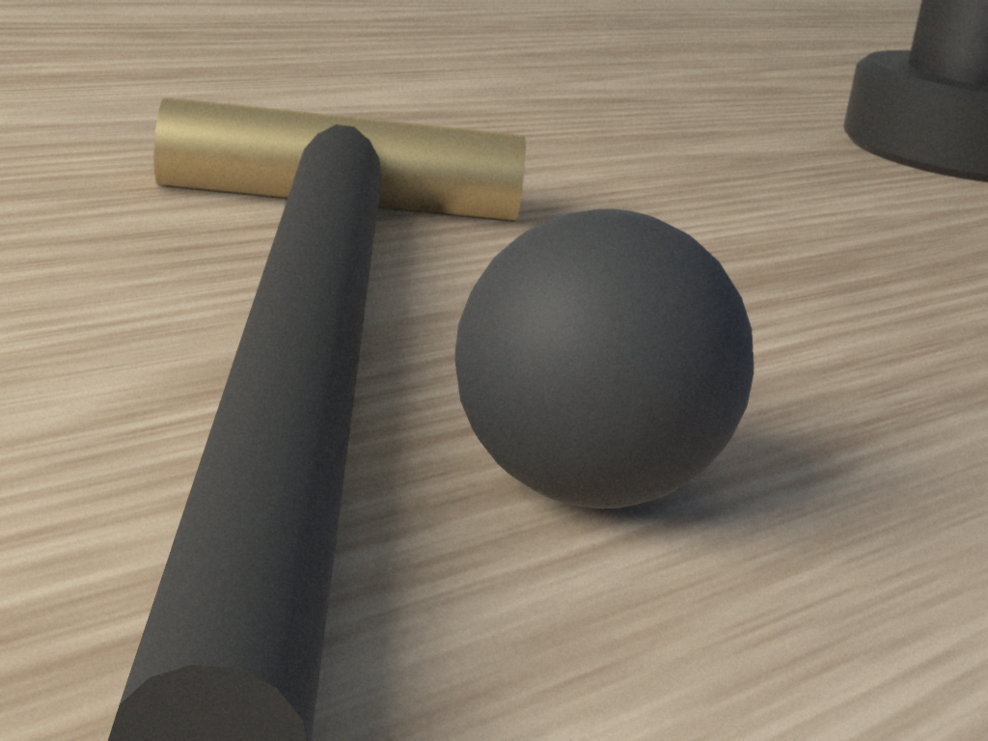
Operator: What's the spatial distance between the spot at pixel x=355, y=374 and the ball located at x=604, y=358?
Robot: about 6.4 cm
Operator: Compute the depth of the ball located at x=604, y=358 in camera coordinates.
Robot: about 25.0 cm
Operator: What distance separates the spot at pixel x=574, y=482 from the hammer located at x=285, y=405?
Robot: about 5.4 cm
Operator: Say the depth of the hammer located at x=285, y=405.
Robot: about 24.9 cm
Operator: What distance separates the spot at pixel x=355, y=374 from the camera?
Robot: about 29.4 cm
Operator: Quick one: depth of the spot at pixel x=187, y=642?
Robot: about 18.3 cm
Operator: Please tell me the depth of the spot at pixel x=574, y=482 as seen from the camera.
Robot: about 26.2 cm
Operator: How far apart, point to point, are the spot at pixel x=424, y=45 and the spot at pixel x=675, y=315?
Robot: about 49.0 cm
